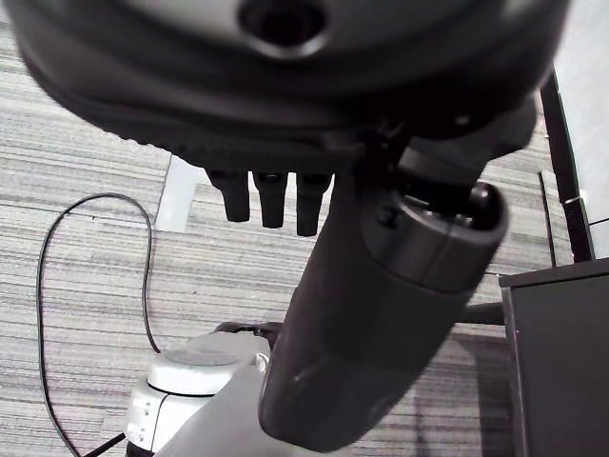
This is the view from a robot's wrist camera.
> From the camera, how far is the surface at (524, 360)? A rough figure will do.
around 37 centimeters
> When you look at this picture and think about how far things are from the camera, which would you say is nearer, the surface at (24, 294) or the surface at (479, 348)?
the surface at (24, 294)
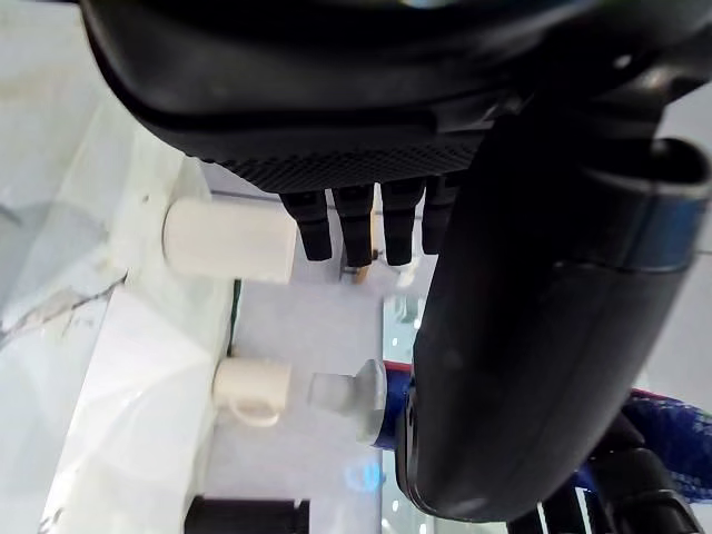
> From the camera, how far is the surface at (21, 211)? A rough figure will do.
around 17 centimeters
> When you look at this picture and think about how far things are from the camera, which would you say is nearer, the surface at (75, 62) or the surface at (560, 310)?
the surface at (560, 310)
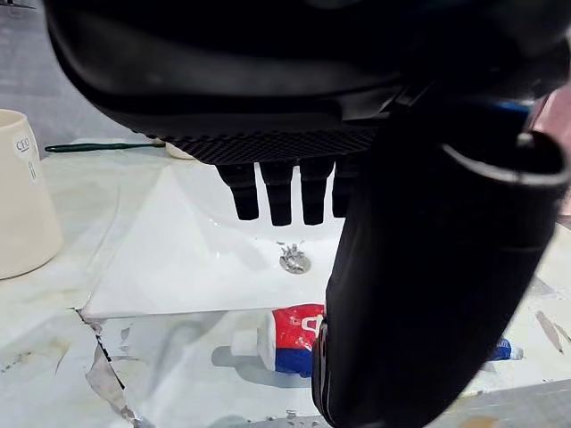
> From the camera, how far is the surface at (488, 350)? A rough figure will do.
around 5 centimeters
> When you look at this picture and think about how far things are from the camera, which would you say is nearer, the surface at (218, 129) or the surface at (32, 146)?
the surface at (218, 129)
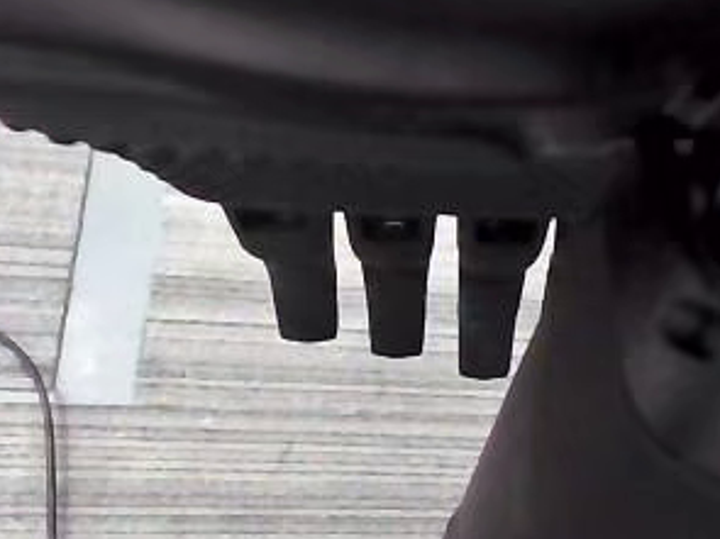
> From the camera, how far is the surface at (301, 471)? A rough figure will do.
around 60 centimeters
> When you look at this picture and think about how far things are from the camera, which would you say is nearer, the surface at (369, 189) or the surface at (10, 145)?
the surface at (369, 189)
